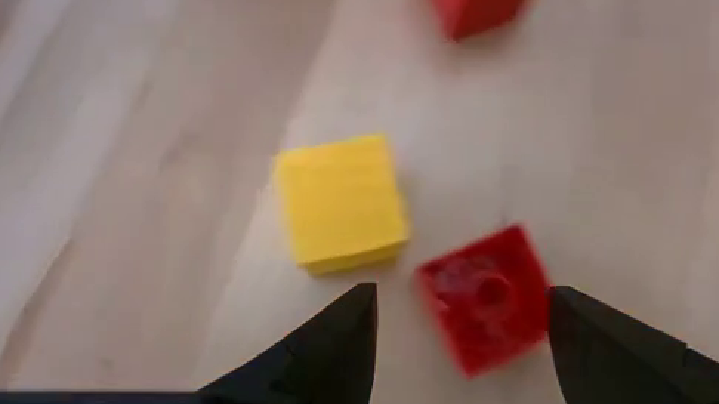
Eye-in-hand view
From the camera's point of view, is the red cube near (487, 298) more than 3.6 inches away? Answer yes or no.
yes
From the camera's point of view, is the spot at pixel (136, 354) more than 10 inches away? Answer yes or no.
no
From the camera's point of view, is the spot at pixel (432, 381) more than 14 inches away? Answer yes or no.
no
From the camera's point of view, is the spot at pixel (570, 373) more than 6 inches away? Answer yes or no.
no
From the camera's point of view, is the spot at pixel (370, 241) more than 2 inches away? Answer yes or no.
yes
